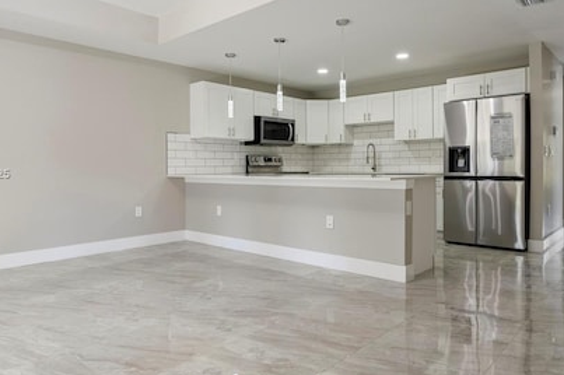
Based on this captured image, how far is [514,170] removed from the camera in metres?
4.91

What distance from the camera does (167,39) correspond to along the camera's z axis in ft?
15.2

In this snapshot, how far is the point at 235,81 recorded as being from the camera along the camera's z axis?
6562 millimetres

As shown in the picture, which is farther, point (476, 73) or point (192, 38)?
point (476, 73)

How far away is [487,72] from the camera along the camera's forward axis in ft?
18.8

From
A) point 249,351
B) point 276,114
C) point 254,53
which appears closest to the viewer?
point 249,351

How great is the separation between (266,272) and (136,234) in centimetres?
213

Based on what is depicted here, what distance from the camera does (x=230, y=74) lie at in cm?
614

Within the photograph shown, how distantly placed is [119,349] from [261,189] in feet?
8.99

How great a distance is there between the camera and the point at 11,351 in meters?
2.35

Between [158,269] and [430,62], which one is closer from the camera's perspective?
[158,269]

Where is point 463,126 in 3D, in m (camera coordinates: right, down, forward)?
(2.23, -0.75, 5.30)

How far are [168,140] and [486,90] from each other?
405 cm

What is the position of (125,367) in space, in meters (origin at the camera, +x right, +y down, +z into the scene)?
(-0.78, 0.89, 2.16)

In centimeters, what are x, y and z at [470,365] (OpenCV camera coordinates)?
(93, 88, 216)

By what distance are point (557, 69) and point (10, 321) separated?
20.9 ft

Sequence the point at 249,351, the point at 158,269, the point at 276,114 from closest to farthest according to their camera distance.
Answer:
the point at 249,351 → the point at 158,269 → the point at 276,114

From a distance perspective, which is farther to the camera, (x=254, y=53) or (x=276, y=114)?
(x=276, y=114)

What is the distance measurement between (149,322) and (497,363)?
2.01 metres

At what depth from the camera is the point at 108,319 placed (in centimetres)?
283

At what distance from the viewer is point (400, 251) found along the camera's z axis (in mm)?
3692

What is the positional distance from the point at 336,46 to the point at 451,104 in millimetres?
1700

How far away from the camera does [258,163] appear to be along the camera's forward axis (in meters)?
6.75
